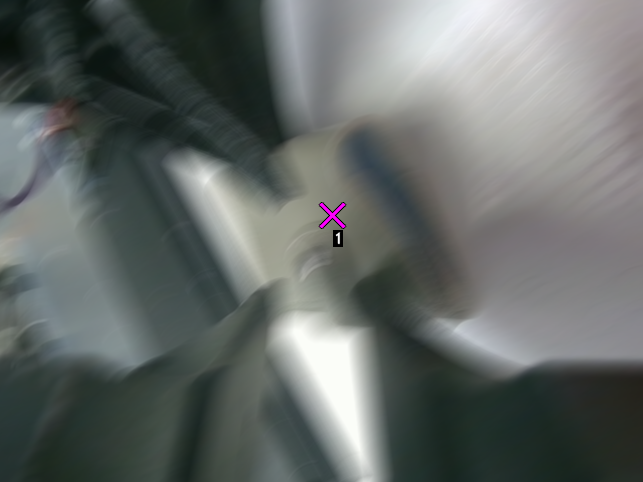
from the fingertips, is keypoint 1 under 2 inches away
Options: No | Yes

Yes

